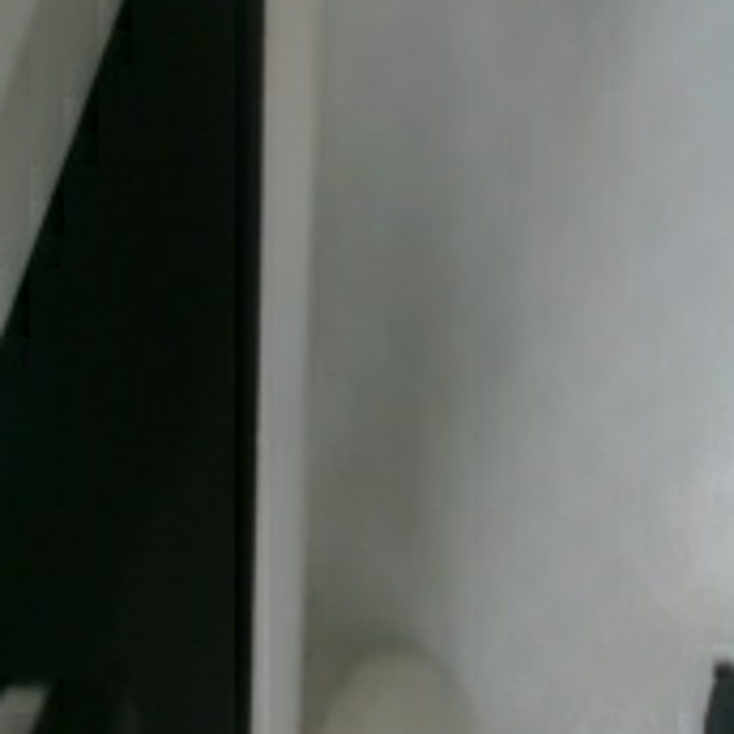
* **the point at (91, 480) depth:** 13 centimetres
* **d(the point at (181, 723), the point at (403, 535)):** 5 centimetres
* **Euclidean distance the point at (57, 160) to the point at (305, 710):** 7 centimetres
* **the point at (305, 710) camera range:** 13 centimetres
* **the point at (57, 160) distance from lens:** 12 centimetres
